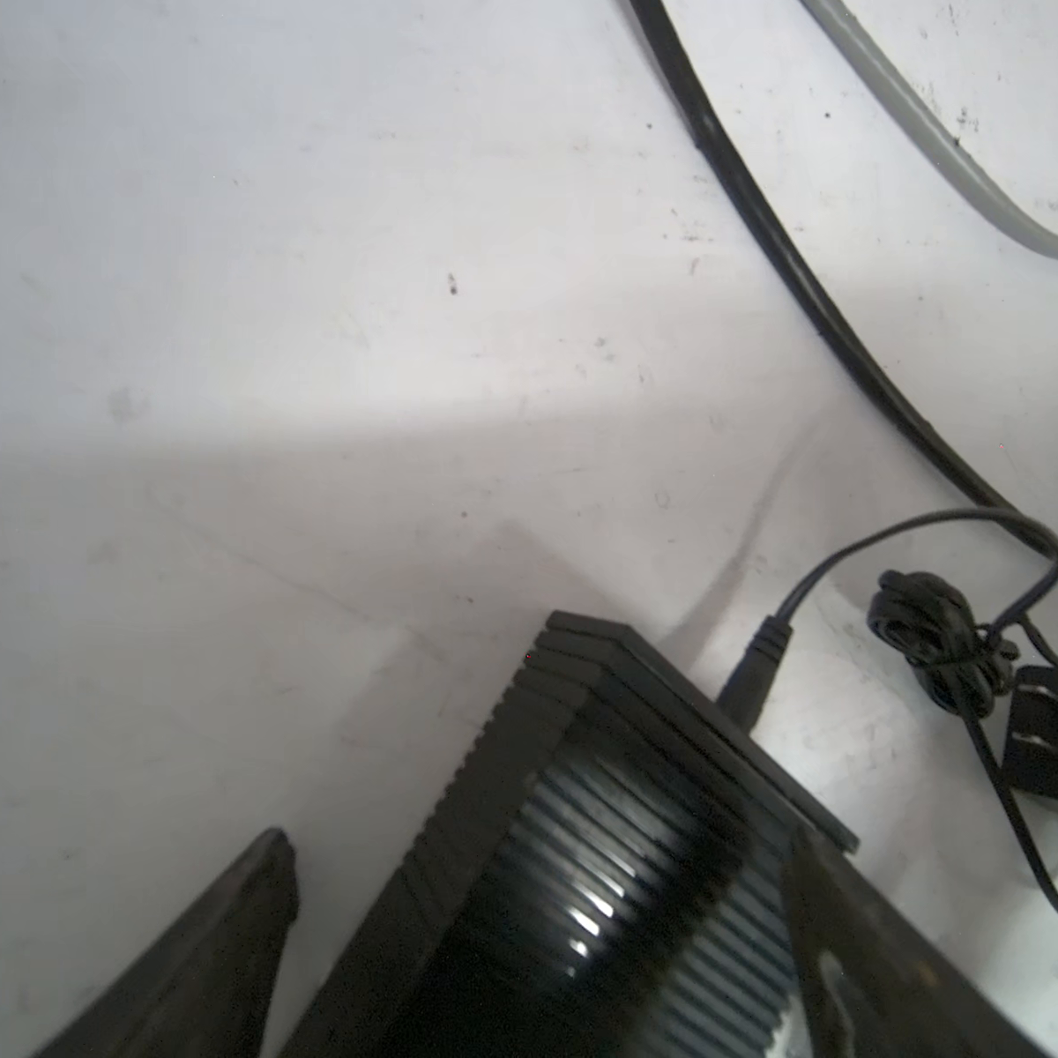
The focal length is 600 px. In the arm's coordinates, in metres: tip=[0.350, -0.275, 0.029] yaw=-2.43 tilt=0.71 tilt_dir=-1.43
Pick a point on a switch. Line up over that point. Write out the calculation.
Switch: at (607, 871)
Where the gripper would land: (529, 859)
Offset right in the picture ~ 0.010 m
Offset up in the picture ~ -0.001 m
Picture right, in the arm's axes = (cos(yaw), sin(yaw)) = (cos(-2.43), sin(-2.43)) = (-0.757, -0.653)
Picture up, in the arm's axes = (-sin(yaw), cos(yaw)) = (0.653, -0.757)
Move = offset right * picture right + offset up * picture up = 0.010 * (-0.757, -0.653) + (-0.001) * (0.653, -0.757) = (-0.008, -0.006) m
Goal = tip + move = (0.350, -0.275) + (-0.008, -0.006) = (0.342, -0.281) m
Length of the move = sqrt((-0.008)**2 + (-0.006)**2) = 0.010 m
Lined up to begin with (within 0.02 m)? 0.010 < 0.02, so yes
